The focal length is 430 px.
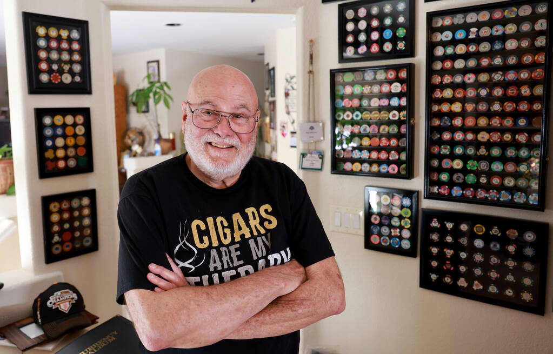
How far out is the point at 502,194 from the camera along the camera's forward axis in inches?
64.4

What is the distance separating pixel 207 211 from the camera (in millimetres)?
1227

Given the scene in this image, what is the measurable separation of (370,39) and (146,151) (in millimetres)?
6145

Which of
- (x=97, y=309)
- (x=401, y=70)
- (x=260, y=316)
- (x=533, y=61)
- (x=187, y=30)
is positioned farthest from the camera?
(x=187, y=30)

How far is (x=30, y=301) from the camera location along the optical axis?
2012mm

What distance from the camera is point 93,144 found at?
2201 mm

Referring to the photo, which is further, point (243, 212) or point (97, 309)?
point (97, 309)

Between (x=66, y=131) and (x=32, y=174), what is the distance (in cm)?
26

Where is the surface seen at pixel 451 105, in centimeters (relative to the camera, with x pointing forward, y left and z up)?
(172, -71, 29)

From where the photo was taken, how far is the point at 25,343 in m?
1.77

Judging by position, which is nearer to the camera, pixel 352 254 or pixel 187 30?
pixel 352 254

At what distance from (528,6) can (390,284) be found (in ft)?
4.17

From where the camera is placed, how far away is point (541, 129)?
1532 millimetres

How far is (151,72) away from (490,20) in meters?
6.44

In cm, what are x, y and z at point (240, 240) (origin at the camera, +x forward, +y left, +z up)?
(123, 11, -18)

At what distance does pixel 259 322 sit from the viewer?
46.9 inches

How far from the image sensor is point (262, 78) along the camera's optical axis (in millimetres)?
8852

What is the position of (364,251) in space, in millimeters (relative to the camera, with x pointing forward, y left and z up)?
(2066, -428, -362)

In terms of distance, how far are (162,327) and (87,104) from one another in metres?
1.50

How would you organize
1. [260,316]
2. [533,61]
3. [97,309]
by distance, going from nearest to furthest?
[260,316] → [533,61] → [97,309]

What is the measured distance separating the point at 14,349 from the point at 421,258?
1770mm

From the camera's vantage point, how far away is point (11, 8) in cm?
192

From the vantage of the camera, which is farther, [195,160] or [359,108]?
[359,108]
